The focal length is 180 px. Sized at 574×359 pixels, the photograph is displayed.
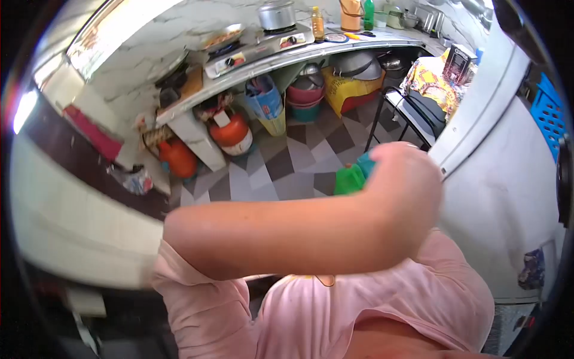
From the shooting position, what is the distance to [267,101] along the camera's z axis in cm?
125.7

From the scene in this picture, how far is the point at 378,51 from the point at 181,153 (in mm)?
1991

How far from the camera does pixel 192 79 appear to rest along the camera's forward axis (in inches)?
39.72

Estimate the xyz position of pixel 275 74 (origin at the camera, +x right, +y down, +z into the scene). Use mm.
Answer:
(-133, -858, 1301)

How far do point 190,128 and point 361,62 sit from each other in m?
1.519

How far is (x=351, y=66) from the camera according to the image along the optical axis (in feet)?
4.369

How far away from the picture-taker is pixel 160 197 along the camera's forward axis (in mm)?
1658

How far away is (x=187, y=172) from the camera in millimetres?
1557

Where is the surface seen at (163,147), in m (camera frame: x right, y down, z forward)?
(-1.075, -0.276, 1.251)

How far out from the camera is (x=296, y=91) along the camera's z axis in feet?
4.582

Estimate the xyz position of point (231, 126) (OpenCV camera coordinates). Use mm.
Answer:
(-473, -424, 1339)

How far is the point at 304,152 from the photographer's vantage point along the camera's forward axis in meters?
1.611

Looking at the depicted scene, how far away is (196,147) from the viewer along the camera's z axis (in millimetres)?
1339

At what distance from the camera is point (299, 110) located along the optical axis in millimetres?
1589
